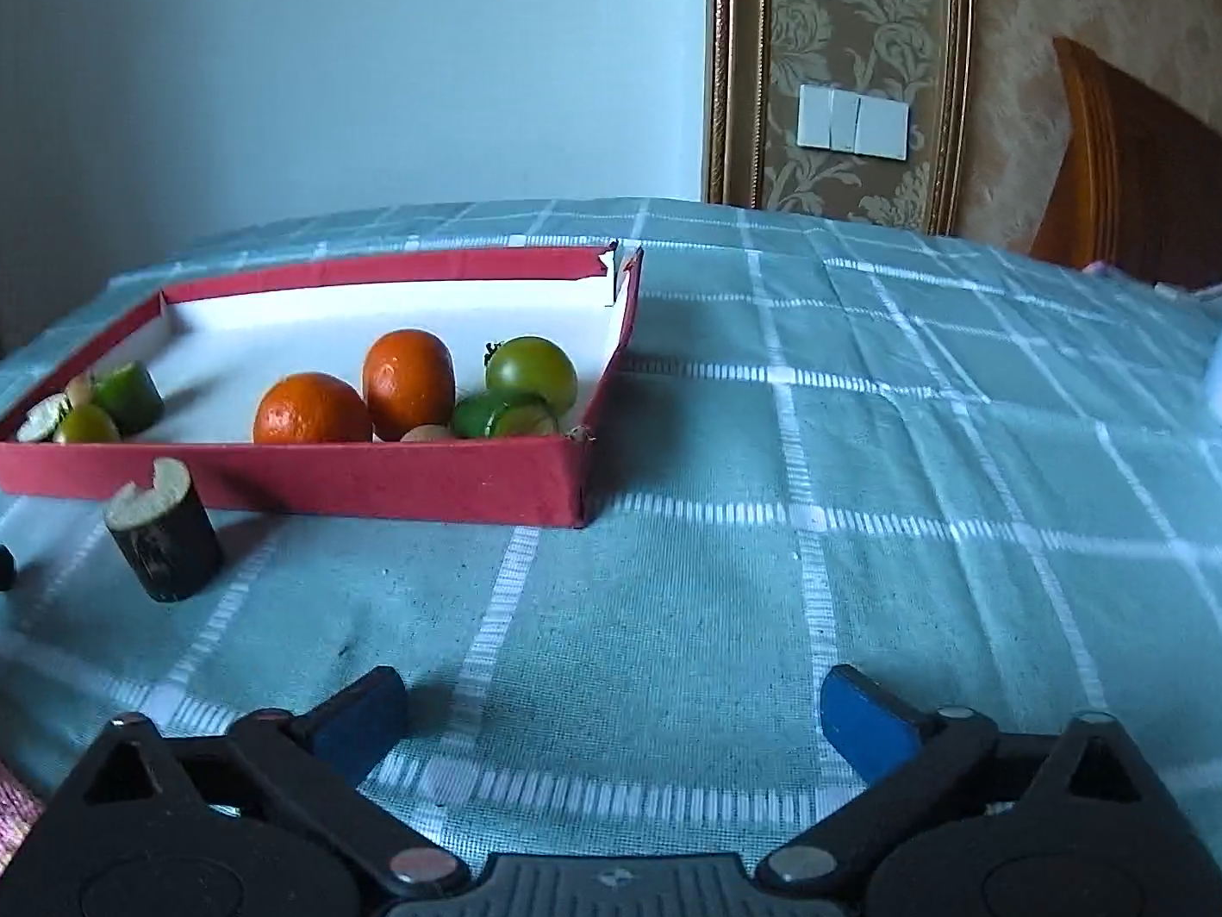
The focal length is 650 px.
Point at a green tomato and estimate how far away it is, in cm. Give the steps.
Pixel: (526, 364)
Opposite edges: (487, 352), (577, 388)
Apparent span = √((577 - 487)² + (388 - 352)²) = 97 px
Real span ≈ 3.8 cm
Depth = focal length · real span / apparent span = 650 · 3.8 / 97 = 25.5 cm
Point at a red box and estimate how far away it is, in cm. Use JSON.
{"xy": [215, 341], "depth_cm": 33.5}
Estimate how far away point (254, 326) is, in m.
0.348
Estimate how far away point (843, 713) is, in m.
0.129
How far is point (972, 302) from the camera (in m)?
0.405
